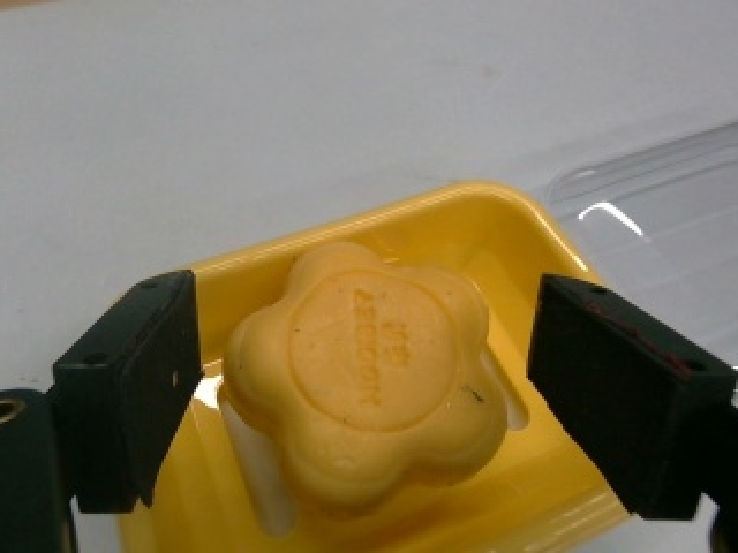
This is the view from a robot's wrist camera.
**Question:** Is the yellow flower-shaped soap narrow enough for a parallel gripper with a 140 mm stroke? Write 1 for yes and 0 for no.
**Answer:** 1

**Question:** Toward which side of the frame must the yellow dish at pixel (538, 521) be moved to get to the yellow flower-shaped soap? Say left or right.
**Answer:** left

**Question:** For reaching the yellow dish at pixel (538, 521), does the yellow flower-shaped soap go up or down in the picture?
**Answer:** down

